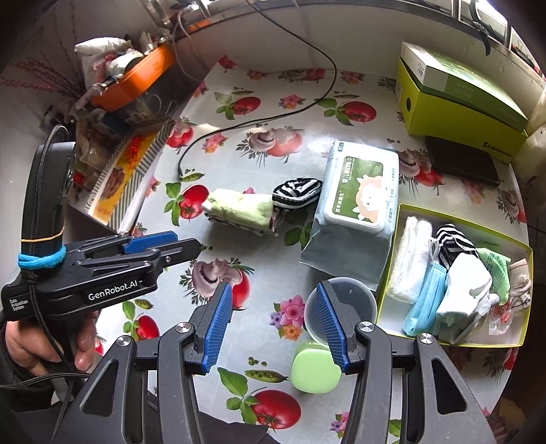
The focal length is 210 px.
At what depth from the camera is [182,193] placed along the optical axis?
369mm

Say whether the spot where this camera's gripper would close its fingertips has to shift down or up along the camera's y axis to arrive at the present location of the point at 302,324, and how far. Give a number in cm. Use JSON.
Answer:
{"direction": "down", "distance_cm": 7.7}

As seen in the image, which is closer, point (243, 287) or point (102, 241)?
point (102, 241)

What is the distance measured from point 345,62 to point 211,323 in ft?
1.778

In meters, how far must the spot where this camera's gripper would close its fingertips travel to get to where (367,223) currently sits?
0.120

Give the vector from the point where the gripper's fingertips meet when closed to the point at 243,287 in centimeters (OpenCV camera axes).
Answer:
(-4.1, 3.8, 14.6)

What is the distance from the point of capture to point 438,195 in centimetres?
23.9

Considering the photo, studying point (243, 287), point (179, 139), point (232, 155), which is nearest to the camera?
point (243, 287)

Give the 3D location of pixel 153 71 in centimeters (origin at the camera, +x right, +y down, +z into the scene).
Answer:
(-31.0, -41.7, 35.7)

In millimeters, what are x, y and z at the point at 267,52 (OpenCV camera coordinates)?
(-12, -443, 378)

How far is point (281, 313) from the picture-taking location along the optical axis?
25.1 cm

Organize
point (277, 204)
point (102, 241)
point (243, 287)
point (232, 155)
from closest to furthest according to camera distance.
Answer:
point (102, 241) < point (277, 204) < point (243, 287) < point (232, 155)

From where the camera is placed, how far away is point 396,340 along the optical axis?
7.0cm

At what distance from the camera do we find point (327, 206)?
212 millimetres

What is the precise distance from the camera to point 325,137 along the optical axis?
0.326 meters

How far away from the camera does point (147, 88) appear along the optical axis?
38.2 cm

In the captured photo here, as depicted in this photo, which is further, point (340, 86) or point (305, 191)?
point (340, 86)

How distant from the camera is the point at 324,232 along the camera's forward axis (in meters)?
0.216

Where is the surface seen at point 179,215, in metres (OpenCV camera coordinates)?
(-0.168, -0.030, 0.352)

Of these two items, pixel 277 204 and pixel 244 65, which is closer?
pixel 277 204

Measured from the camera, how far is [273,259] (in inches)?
10.92

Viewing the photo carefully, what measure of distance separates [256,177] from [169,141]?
23.8 centimetres

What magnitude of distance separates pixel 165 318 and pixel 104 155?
0.597 meters

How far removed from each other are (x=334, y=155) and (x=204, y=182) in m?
0.234

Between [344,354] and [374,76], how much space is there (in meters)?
0.539

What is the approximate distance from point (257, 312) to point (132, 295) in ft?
0.597

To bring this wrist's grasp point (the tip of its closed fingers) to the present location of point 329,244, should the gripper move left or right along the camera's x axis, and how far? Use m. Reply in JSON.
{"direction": "right", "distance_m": 0.059}
